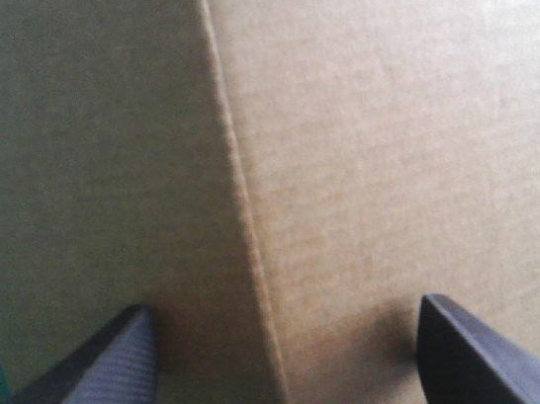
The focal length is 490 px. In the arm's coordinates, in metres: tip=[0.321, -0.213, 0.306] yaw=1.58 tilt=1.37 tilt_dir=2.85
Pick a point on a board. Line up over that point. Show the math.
Board: pixel (364, 172)
Going straight down, the gripper lands at: (287, 335)
Offset right in the image ≈ -0.018 m, ignoring height (the point only appears right of the landing spot because of the viewpoint)
Offset up in the image ≈ 0.021 m
Image right, in the arm's axes = (cos(yaw), sin(yaw)) = (cos(1.58), sin(1.58)) = (-0.009, 1.000)
Image up, in the arm's axes = (-sin(yaw), cos(yaw)) = (-1.000, -0.009)
Move = offset right × image right + offset up × image up = -0.018 × (-0.009, 1.000) + 0.021 × (-1.000, -0.009) = (-0.021, -0.018) m
Goal = tip + move = (0.321, -0.213) + (-0.021, -0.018) = (0.300, -0.231) m
Length of the move = √((-0.021)² + (-0.018)²) = 0.028 m
Lined up already (within 0.02 m)? 0.028 ≥ 0.02, so no
